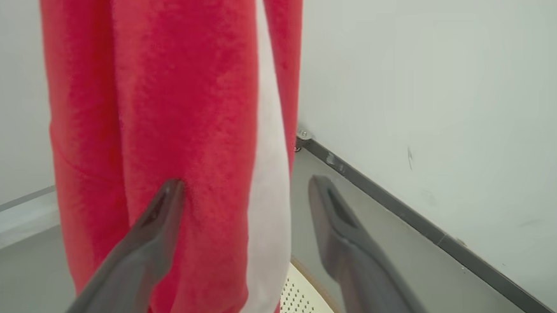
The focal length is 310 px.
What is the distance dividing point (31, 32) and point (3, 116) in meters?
0.184

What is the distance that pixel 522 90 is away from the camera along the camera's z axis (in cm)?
64.7

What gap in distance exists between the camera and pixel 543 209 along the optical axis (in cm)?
68.0

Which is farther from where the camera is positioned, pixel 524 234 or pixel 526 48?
pixel 524 234

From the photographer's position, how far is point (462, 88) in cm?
72.0

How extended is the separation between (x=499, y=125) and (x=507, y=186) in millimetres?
130

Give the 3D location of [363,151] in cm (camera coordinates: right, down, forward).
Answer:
(23.6, -1.4, 95.3)

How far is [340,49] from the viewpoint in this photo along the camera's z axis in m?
0.901

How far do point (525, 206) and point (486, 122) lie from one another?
0.616ft

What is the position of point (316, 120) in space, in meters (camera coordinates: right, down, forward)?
(0.116, -0.113, 1.045)

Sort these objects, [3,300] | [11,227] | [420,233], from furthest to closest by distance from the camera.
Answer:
[420,233] → [11,227] → [3,300]

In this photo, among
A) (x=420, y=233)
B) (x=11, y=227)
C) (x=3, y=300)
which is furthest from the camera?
(x=420, y=233)

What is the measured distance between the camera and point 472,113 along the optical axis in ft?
2.373

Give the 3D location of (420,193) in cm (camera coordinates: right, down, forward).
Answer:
(35.8, 9.6, 86.8)

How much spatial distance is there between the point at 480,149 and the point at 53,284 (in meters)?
0.952

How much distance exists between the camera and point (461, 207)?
0.800 meters

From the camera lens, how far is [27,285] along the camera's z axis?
22.72 inches

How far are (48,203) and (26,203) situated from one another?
0.051m

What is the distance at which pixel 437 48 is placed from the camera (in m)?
0.729

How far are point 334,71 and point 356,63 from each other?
0.072 meters

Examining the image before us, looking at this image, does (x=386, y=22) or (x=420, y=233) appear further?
(x=420, y=233)

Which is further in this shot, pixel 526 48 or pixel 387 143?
pixel 387 143

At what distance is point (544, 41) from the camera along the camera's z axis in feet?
1.971
